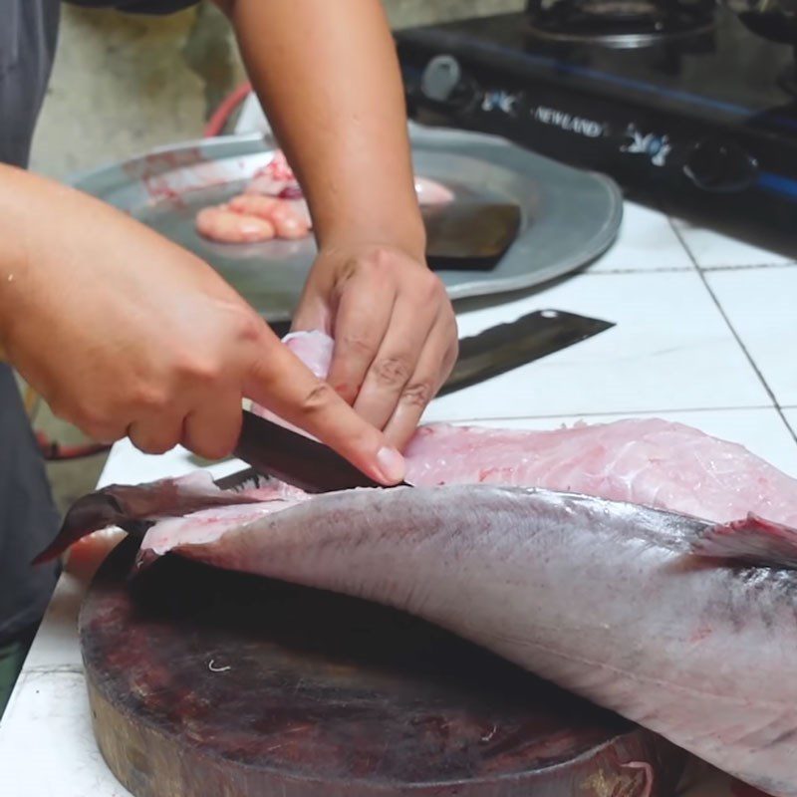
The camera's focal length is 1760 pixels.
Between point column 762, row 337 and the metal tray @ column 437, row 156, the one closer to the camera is point column 762, row 337.
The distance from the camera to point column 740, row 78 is 145.4 cm.
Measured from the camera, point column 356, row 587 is 89.3 cm away.
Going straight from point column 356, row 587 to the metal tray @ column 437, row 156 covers 70.3 cm.
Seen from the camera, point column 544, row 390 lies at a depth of 114.4 cm.
